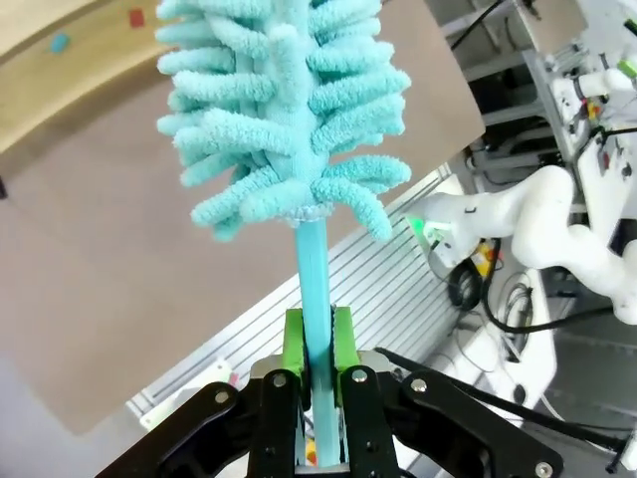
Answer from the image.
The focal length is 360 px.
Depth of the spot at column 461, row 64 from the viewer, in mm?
2005mm.
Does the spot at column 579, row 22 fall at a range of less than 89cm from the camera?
No.
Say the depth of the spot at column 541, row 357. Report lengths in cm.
117.9cm.
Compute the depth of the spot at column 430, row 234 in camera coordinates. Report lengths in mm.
958mm.
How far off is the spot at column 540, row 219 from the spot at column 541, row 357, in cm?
80.7cm.
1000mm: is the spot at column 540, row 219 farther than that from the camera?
No.
